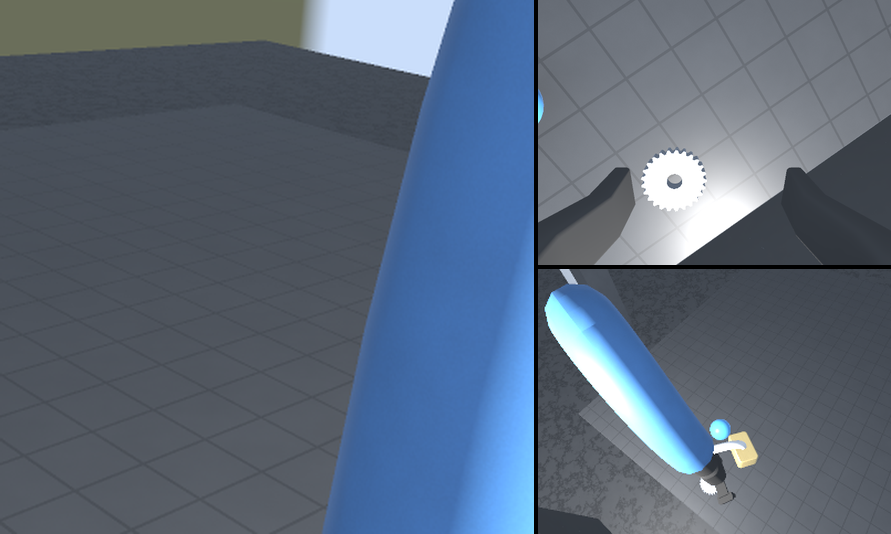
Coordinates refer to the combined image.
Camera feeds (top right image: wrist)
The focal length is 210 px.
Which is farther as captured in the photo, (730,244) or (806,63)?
(730,244)

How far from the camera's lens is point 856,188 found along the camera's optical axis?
1.800ft

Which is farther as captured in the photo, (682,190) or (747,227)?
(747,227)

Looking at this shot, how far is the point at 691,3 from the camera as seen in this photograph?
0.568ft

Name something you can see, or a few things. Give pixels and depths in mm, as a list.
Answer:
- gear (668, 189): 183 mm

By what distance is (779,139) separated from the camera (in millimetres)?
203

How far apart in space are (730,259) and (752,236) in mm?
89

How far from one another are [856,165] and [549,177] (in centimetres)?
71.9

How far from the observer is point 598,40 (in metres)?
0.168

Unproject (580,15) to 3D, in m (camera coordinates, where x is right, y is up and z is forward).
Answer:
(-0.106, 0.092, 0.163)

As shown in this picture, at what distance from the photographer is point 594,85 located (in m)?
0.173

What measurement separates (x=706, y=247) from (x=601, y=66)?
68.5cm

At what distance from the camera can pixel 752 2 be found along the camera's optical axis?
0.180m

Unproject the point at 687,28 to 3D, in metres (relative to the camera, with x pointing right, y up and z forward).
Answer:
(-0.023, 0.088, 0.176)

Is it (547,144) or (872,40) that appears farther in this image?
(872,40)

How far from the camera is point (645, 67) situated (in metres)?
0.176

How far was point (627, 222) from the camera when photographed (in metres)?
0.195
